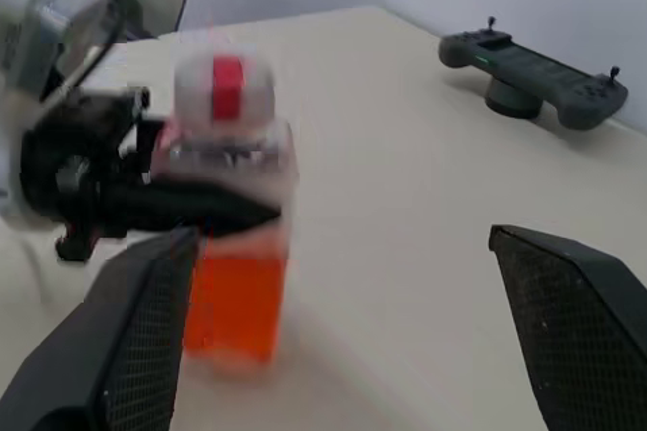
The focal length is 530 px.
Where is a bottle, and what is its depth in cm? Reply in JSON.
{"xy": [223, 137], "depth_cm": 21.0}
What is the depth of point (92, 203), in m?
0.215
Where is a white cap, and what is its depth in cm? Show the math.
Location: (223, 87)
Endpoints: (174, 92), (273, 92)
Apparent span = 273 - 174 = 99 px
Physical span ≈ 3.8 cm
Depth = focal length · physical span / apparent span = 530 · 3.8 / 99 = 20.3 cm
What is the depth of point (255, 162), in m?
0.215
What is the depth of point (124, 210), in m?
0.217
